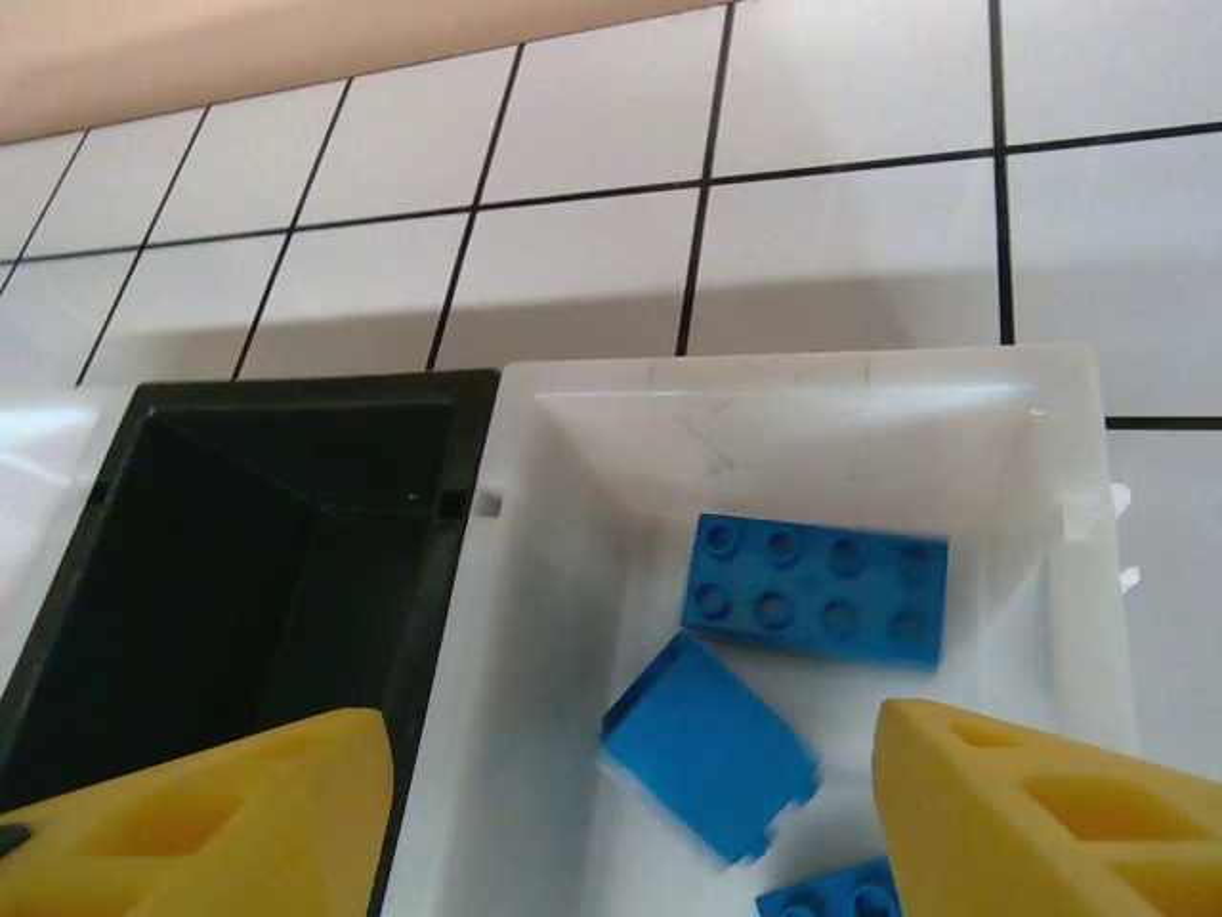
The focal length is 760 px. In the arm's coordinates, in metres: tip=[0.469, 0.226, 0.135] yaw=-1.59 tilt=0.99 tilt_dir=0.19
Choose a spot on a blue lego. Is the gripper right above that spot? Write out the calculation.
Blue lego: pixel (707, 746)
Spot straight below the gripper: (748, 797)
Offset right in the image ≈ -0.008 m
Offset up in the image ≈ 0.011 m
Image right, in the arm's axes = (cos(yaw), sin(yaw)) = (cos(-1.59), sin(-1.59)) = (-0.019, -1.000)
Image up, in the arm's axes = (-sin(yaw), cos(yaw)) = (1.000, -0.019)
Move = offset right × image right + offset up × image up = -0.008 × (-0.019, -1.000) + 0.011 × (1.000, -0.019) = (0.011, 0.008) m
Target = tip + move = (0.469, 0.226) + (0.011, 0.008) = (0.480, 0.234) m
Length of the move = √(0.011² + 0.008²) = 0.014 m
Lined up (within 0.02 m)? 0.014 < 0.02, so yes
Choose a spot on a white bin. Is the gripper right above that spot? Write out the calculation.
White bin: pixel (974, 447)
Spot straight below the gripper: (748, 797)
Offset right in the image ≈ 0.058 m
Offset up in the image ≈ 0.061 m
Image right, in the arm's axes = (cos(yaw), sin(yaw)) = (cos(-1.59), sin(-1.59)) = (-0.019, -1.000)
Image up, in the arm's axes = (-sin(yaw), cos(yaw)) = (1.000, -0.019)
Move = offset right × image right + offset up × image up = 0.058 × (-0.019, -1.000) + 0.061 × (1.000, -0.019) = (0.060, -0.059) m
Target = tip + move = (0.469, 0.226) + (0.060, -0.059) = (0.529, 0.167) m
Length of the move = √(0.060² + (-0.059)²) = 0.084 m
Lined up (within 0.02 m)? 0.084 ≥ 0.02, so no
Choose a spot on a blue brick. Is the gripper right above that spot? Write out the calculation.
Blue brick: pixel (860, 889)
Spot straight below the gripper: (748, 797)
Offset right in the image ≈ 0.020 m
Offset up in the image ≈ -0.019 m
Image right, in the arm's axes = (cos(yaw), sin(yaw)) = (cos(-1.59), sin(-1.59)) = (-0.019, -1.000)
Image up, in the arm's axes = (-sin(yaw), cos(yaw)) = (1.000, -0.019)
Move = offset right × image right + offset up × image up = 0.020 × (-0.019, -1.000) + (-0.019) × (1.000, -0.019) = (-0.019, -0.020) m
Target = tip + move = (0.469, 0.226) + (-0.019, -0.020) = (0.450, 0.206) m
Length of the move = √((-0.019)² + (-0.020)²) = 0.028 m
Lined up (within 0.02 m)? 0.028 ≥ 0.02, so no
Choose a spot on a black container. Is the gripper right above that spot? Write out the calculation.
Black container: pixel (252, 583)
Spot straight below the gripper: (748, 797)
Offset right in the image ≈ -0.156 m
Offset up in the image ≈ 0.071 m
Image right, in the arm's axes = (cos(yaw), sin(yaw)) = (cos(-1.59), sin(-1.59)) = (-0.019, -1.000)
Image up, in the arm's axes = (-sin(yaw), cos(yaw)) = (1.000, -0.019)
Move = offset right × image right + offset up × image up = -0.156 × (-0.019, -1.000) + 0.071 × (1.000, -0.019) = (0.074, 0.155) m
Target = tip + move = (0.469, 0.226) + (0.074, 0.155) = (0.543, 0.381) m
Length of the move = √(0.074² + 0.155²) = 0.172 m
Lined up (within 0.02 m)? 0.172 ≥ 0.02, so no
